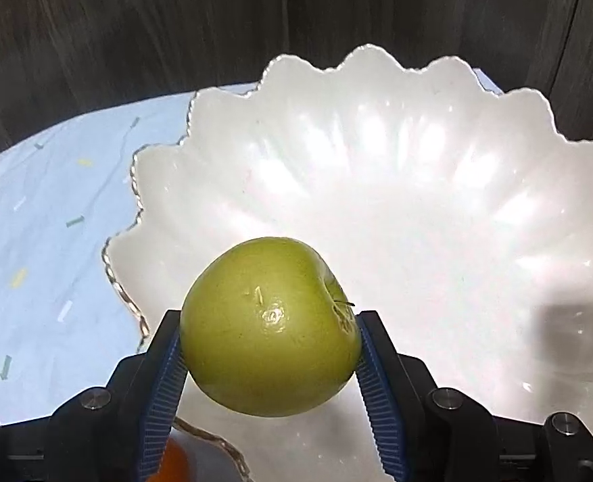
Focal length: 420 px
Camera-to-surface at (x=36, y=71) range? Roughly 33.6 cm
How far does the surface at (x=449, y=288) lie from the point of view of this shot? Roughly 22.5 cm
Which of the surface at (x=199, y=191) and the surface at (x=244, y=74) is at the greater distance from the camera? The surface at (x=244, y=74)
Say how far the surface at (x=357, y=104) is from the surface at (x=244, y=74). Roughly 34.3 cm
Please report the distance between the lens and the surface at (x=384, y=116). Roughly 27.5 cm
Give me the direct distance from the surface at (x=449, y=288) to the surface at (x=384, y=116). Roughly 12.6 cm
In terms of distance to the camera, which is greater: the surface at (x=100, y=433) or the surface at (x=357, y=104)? The surface at (x=357, y=104)
